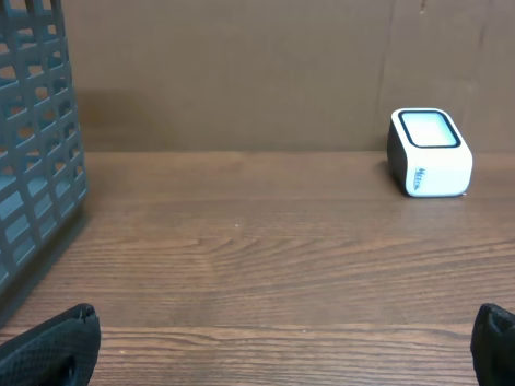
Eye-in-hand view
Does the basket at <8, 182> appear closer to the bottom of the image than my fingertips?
No.
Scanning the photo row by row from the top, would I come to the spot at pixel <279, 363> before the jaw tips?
No.
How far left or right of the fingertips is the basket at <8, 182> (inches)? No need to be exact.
It's 8 in left.
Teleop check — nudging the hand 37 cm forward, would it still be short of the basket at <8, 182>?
No.
